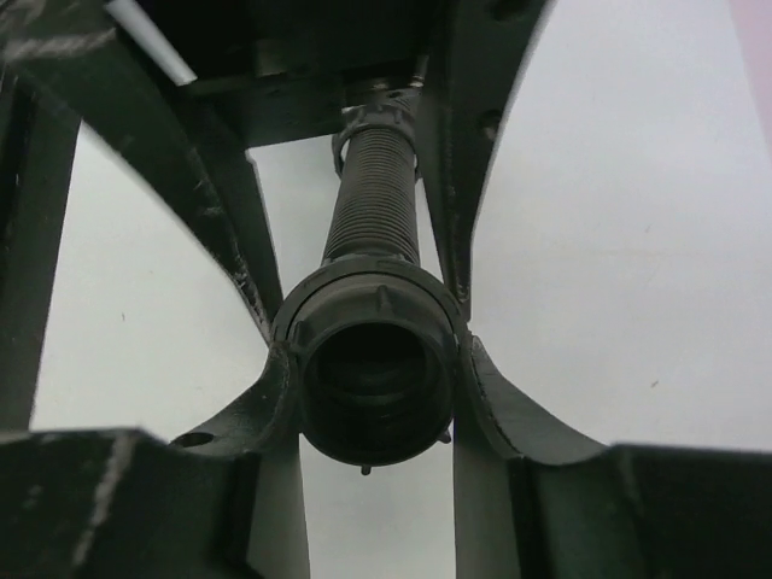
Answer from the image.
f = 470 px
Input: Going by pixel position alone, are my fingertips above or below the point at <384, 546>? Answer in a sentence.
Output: The fingertips appear above the point at <384, 546> in the image.
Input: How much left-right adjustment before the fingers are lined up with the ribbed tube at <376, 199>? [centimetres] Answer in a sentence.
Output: It's 0.5 cm to the left.
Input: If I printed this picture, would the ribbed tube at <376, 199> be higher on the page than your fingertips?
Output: Yes.
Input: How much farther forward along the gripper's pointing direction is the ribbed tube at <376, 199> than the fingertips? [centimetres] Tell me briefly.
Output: Close to 8.0 cm.
